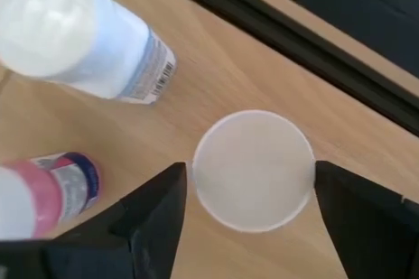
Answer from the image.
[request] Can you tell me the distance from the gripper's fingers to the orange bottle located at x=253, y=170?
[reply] 0.3 in
